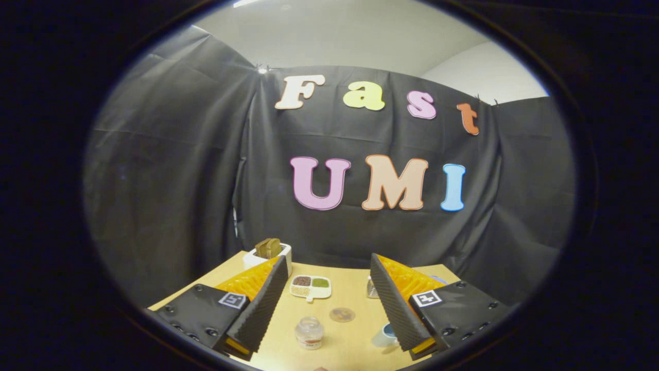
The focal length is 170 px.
(1) How far is the white toaster seen at [254, 261] from me, looking through this camera? A rough figure will do.
Solution: Approximately 464 mm
(2) What's the distance from my viewpoint to pixel [369, 253]? A rough figure will do.
Solution: Approximately 856 mm
(3) Nearer to camera: pixel [291, 179], or pixel [331, 292]?
Solution: Pixel [331, 292]
(4) If I'm looking through this camera, how far away is pixel [444, 179]? A rough figure will do.
Solution: Approximately 801 mm
(5) Can you see whether pixel [247, 291] or pixel [276, 189] is farther from the camera?
Solution: Pixel [276, 189]
